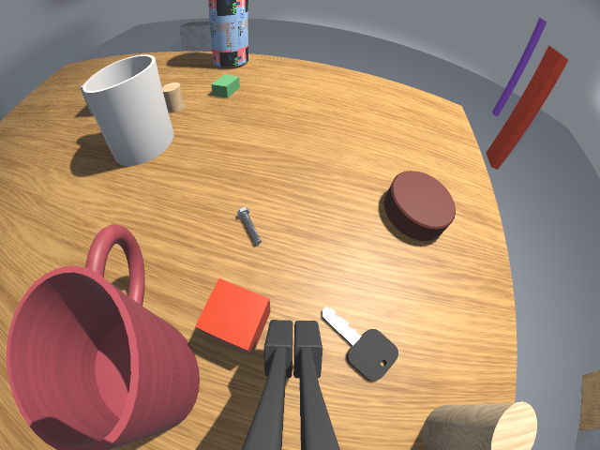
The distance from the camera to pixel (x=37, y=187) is 0.189m.
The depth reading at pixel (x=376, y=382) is 0.134m.
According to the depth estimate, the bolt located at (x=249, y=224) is 0.181m from the camera.
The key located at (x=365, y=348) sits 0.143m from the camera.
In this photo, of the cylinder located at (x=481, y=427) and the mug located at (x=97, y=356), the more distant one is the mug.
